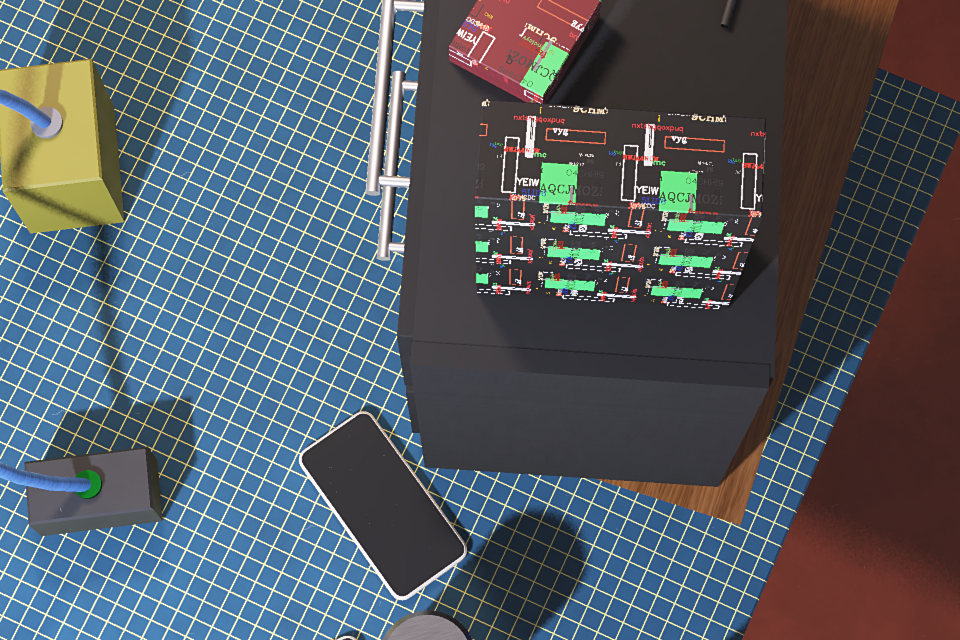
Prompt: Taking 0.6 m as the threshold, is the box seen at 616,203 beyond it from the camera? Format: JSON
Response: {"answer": true}

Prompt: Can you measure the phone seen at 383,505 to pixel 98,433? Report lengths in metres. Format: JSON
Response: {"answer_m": 0.24}

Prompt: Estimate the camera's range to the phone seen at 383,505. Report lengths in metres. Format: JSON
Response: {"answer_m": 1.77}

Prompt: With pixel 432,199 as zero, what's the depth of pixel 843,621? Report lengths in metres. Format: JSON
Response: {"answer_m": 1.11}

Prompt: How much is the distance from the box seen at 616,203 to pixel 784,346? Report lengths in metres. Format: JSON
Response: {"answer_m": 0.57}

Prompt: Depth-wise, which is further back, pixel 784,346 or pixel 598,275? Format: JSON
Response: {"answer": "pixel 784,346"}

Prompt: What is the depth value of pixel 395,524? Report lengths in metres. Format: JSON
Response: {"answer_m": 1.77}

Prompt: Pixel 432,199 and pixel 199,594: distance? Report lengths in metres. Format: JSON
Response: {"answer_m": 0.45}

